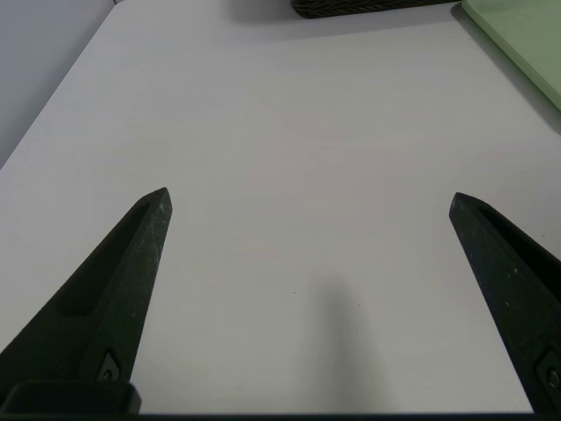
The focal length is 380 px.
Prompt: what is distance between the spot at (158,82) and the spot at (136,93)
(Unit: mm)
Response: 25 mm

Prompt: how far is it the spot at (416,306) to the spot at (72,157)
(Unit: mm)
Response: 274 mm

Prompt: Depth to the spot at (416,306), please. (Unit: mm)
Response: 182 mm

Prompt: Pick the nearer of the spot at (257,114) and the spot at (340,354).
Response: the spot at (340,354)

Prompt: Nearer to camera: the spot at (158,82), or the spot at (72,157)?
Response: the spot at (72,157)

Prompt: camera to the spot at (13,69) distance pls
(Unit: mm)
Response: 346 mm

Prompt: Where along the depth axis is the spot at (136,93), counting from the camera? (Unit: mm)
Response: 357 mm

